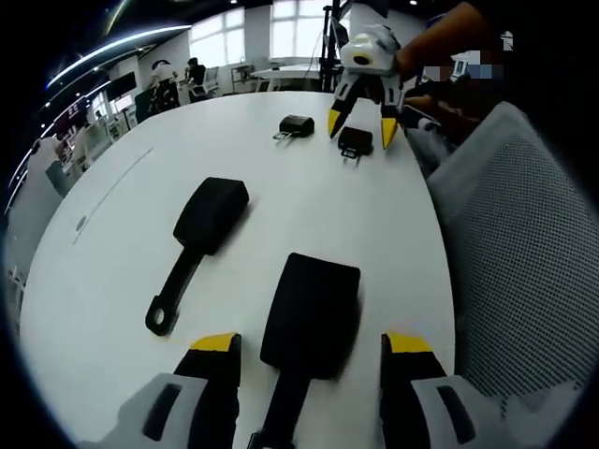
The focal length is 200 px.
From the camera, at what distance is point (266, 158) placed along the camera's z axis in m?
0.253

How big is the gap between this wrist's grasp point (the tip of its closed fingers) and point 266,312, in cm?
4.0

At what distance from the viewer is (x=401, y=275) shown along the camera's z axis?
0.505 ft

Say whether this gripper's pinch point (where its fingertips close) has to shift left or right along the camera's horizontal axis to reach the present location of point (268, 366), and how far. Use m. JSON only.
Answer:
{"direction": "left", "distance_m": 0.031}

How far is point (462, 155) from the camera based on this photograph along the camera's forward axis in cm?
18.9

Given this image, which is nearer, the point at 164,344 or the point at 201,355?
the point at 201,355

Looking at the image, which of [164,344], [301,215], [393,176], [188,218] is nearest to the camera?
[164,344]

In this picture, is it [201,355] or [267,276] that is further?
[267,276]

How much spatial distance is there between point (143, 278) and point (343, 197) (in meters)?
0.225

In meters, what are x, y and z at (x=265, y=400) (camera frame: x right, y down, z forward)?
(-0.029, 0.106, 0.095)

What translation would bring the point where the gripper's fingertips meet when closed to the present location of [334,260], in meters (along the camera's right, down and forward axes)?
(0.017, -0.041, 0.046)

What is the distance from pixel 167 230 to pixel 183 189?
0.227 feet

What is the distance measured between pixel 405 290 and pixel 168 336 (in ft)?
0.649

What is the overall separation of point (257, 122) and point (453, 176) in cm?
36.8

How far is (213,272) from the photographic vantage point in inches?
5.93

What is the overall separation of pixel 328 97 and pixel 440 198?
0.484 metres

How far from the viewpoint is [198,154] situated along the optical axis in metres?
0.270

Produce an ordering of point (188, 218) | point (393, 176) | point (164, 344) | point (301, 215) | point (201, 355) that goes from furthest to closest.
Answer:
point (393, 176), point (301, 215), point (188, 218), point (164, 344), point (201, 355)

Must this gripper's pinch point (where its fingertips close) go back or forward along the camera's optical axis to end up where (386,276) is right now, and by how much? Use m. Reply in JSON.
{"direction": "forward", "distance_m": 0.038}

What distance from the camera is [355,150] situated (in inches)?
10.38

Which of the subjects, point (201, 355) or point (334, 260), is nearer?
point (201, 355)

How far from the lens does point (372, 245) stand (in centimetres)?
17.2

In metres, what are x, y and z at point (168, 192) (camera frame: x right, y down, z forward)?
(-0.194, -0.064, 0.215)

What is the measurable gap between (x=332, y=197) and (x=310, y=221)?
4.1 centimetres

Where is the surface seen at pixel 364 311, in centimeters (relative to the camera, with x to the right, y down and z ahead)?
(4.0, 5.4, 13.6)

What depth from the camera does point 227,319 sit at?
0.129 m

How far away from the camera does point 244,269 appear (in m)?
0.154
